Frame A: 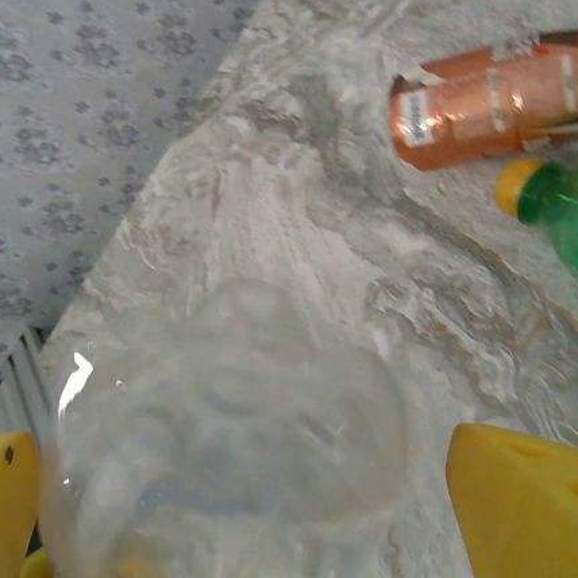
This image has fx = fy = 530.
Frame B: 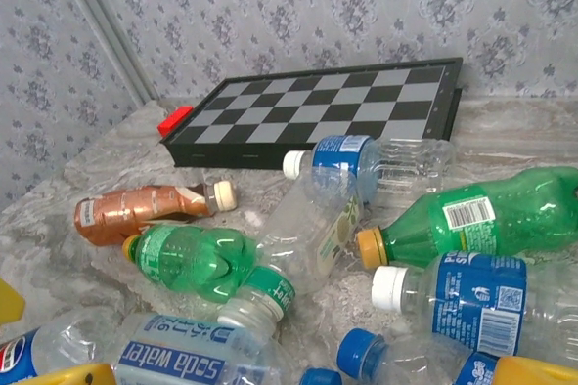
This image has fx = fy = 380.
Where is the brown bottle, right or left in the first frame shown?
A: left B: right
B
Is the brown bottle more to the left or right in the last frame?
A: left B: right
A
